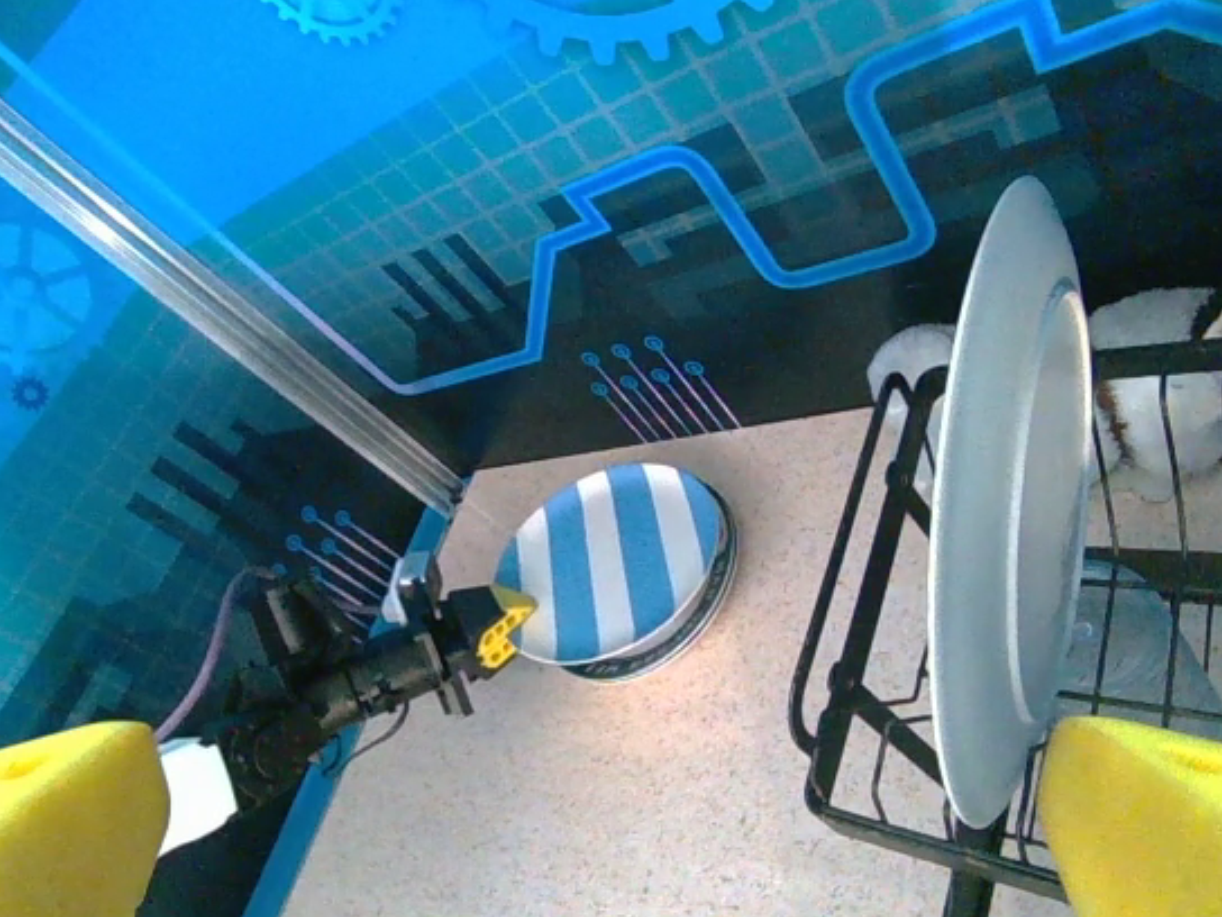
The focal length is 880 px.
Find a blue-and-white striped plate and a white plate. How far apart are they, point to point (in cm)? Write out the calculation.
Blue-and-white striped plate: pixel (616, 554), depth: about 71.8 cm
White plate: pixel (1005, 542), depth: about 22.5 cm
Difference across the image: about 10.7 cm
Depth difference = 71.8 - 22.5 = 49.3 cm
Total distance = sqrt(difference across the image^2 + depth difference^2) = sqrt(10.7^2 + 49.3^2) = 50.4 cm
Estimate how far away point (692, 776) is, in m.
0.638
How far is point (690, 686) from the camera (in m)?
0.687
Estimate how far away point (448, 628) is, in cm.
68.5
